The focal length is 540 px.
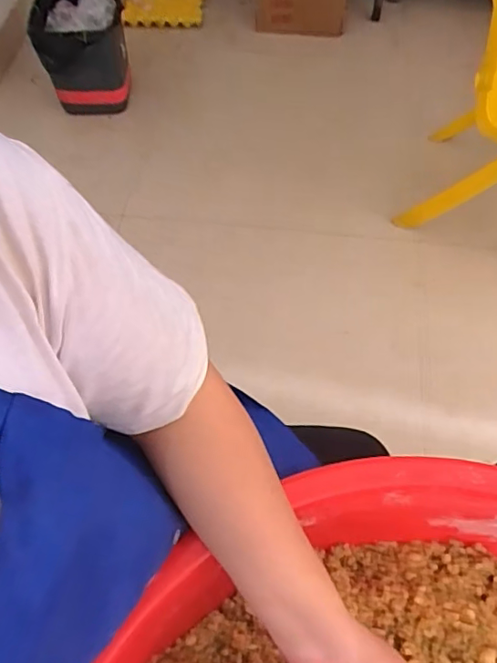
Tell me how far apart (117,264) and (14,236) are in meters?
0.085

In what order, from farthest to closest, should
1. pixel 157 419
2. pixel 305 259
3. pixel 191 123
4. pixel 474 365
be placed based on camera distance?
pixel 191 123 → pixel 305 259 → pixel 474 365 → pixel 157 419

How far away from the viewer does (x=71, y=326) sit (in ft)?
0.974

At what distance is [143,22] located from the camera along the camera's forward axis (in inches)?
71.73

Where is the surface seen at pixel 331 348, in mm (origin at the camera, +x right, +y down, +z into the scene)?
(197, 41, 1285)

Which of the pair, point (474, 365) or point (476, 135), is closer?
point (474, 365)

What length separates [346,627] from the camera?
15.55 inches

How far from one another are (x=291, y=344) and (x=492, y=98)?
27.06 inches

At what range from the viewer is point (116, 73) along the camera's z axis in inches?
59.02

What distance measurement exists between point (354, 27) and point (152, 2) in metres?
0.710

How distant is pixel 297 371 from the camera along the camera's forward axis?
1.271 metres

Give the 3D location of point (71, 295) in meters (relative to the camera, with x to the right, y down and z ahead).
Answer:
(-0.094, -0.020, 0.290)

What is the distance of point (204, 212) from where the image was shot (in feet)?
4.871

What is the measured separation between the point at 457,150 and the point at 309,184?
483 millimetres

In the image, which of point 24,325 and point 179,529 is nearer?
point 24,325

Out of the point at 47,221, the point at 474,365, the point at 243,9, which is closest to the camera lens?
the point at 47,221

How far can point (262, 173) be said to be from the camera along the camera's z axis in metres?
1.481

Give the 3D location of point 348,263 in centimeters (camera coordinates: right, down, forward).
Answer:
(25.4, -17.4, 136.9)

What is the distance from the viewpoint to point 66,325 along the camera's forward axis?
0.965ft

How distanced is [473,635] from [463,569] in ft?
0.178

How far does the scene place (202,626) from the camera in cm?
49.3

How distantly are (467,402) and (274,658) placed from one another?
0.851 m
